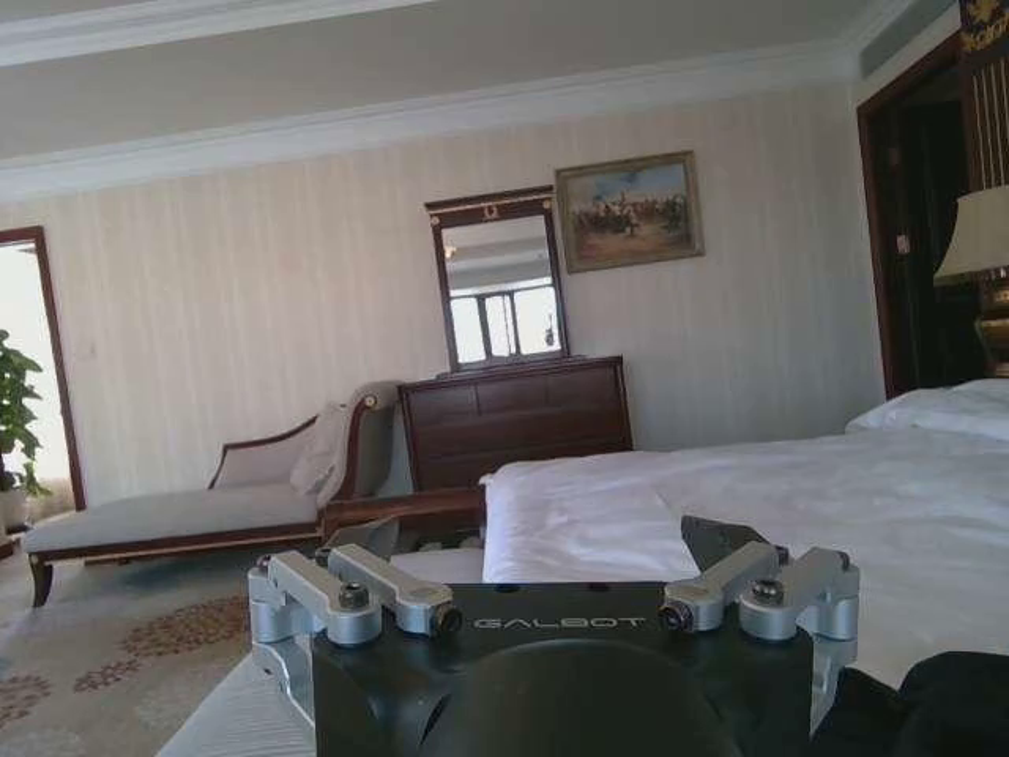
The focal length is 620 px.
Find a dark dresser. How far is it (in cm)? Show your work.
Position in the image: (475, 421)
Edge pixels: (408, 437), (627, 408)
Apparent size = √((627 - 408)² + (437 - 408)²) = 221 px
Physical size ≈ 113.6 cm
Distance = focal length · physical size / apparent size = 620 · 113.6 / 221 = 318.7 cm
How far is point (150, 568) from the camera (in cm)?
352.2
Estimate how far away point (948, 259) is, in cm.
235.4
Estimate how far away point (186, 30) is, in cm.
264.6
